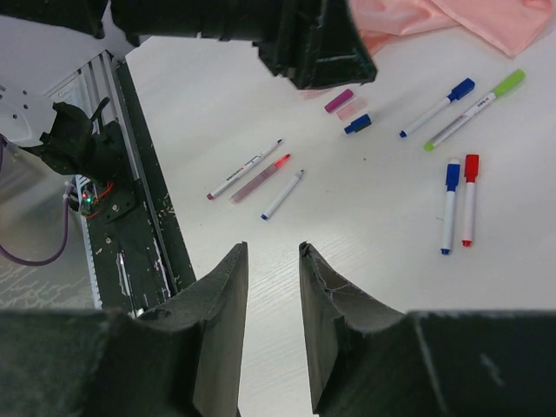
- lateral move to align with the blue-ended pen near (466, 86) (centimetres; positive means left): -23.2
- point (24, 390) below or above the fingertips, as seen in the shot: below
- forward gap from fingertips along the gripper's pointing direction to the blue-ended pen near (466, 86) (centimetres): 29.1
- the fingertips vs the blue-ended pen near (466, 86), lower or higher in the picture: lower
